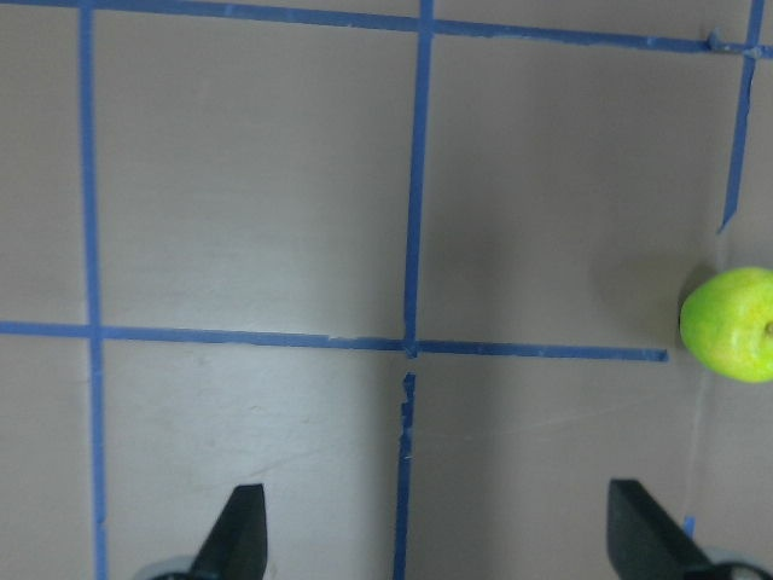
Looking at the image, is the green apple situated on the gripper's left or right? right
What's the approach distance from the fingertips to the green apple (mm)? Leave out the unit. 231
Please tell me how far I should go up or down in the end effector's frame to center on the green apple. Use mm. up by 13
